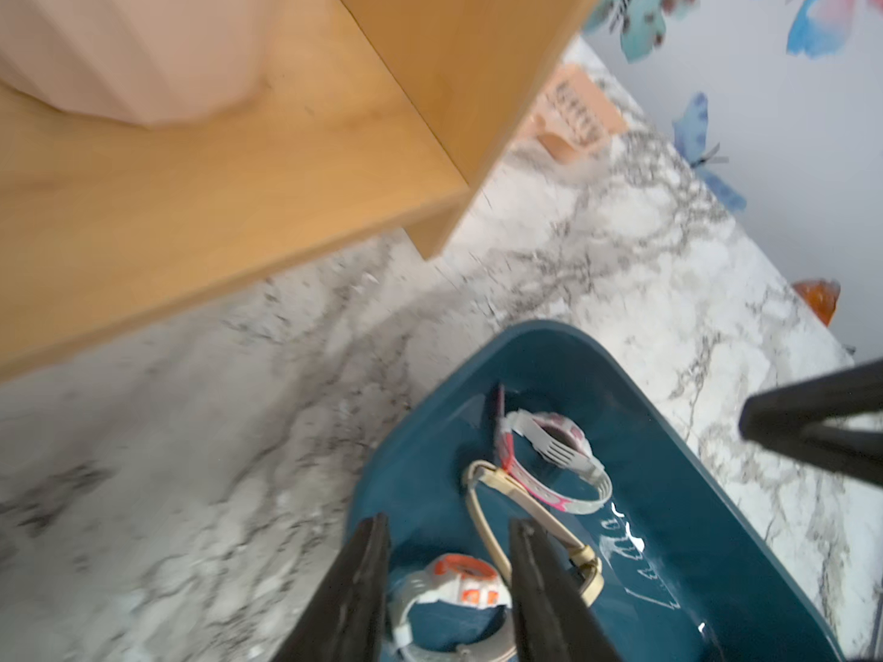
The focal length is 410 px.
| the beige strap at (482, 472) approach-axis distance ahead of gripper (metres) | 0.09 |
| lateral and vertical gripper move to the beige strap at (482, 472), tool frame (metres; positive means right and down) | (+0.02, +0.08) |
